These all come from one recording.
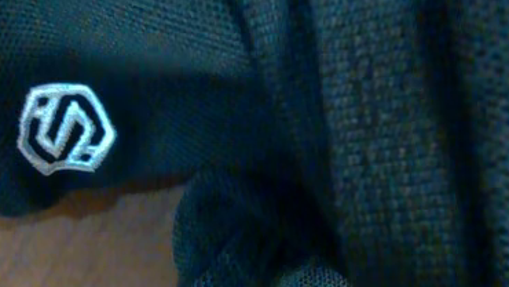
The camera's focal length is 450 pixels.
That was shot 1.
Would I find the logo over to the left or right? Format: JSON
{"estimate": "left"}
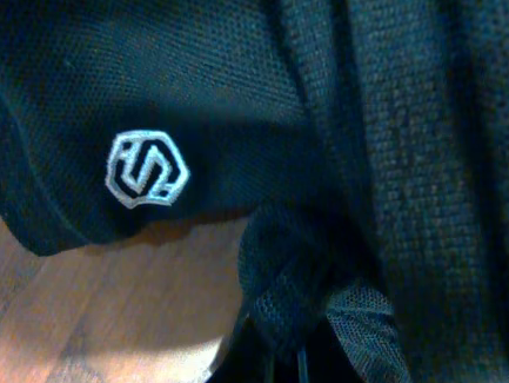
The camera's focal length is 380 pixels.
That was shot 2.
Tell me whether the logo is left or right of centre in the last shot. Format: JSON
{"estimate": "left"}
